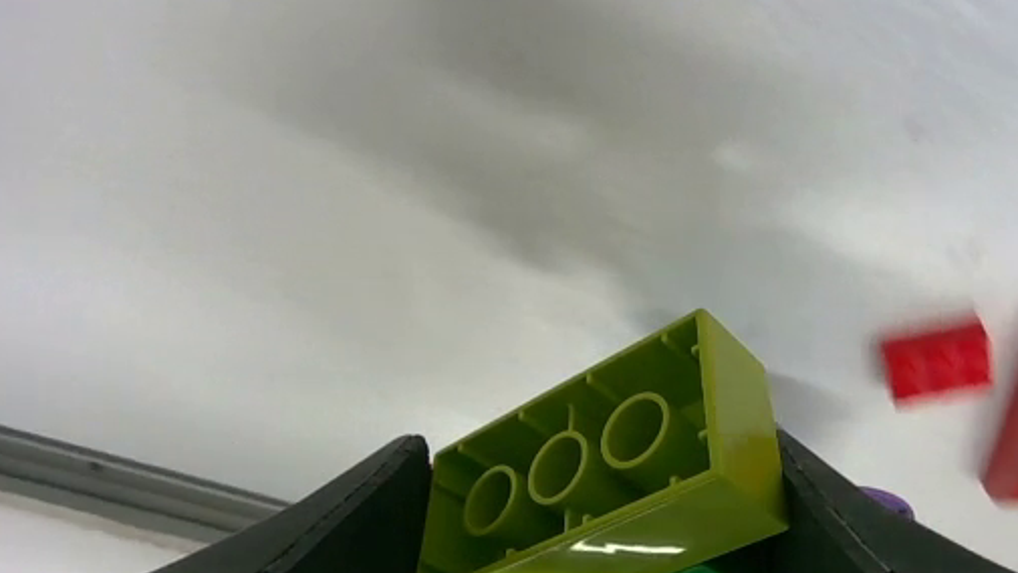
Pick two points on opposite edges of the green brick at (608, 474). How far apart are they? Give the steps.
Real size ≈ 6.4 cm
Edge pixels: (421, 552), (771, 408)
Size in pixels = √((771 − 421)² + (552 − 408)²) = 378 px
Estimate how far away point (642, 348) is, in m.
0.133
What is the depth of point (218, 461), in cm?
24.1
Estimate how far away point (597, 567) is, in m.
0.123
